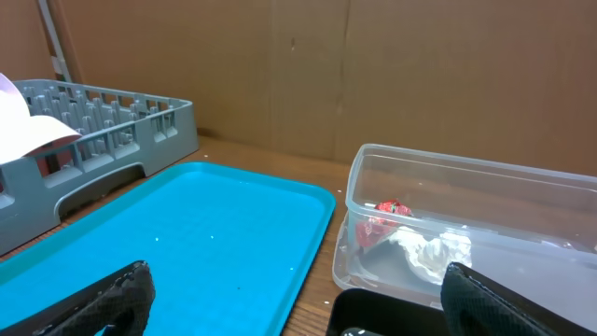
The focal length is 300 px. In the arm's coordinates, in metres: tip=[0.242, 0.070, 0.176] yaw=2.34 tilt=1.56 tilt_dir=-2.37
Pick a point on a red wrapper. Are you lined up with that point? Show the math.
Red wrapper: pixel (374, 229)
Spot straight below the gripper: below the picture
Gap right in the picture ≈ 0.085 m
Gap up in the picture ≈ 0.177 m
Picture right, in the arm's axes = (cos(yaw), sin(yaw)) = (cos(2.34), sin(2.34)) = (-0.696, 0.718)
Picture up, in the arm's axes = (-sin(yaw), cos(yaw)) = (-0.718, -0.696)
Move = gap right × picture right + gap up × picture up = 0.085 × (-0.696, 0.718) + 0.177 × (-0.718, -0.696) = (-0.186, -0.062) m
New position = tip + move = (0.242, 0.070) + (-0.186, -0.062) = (0.056, 0.008) m
Length of the move = √((-0.186)² + (-0.062)²) = 0.196 m
Lined up (within 0.02 m)? 0.196 ≥ 0.02, so no
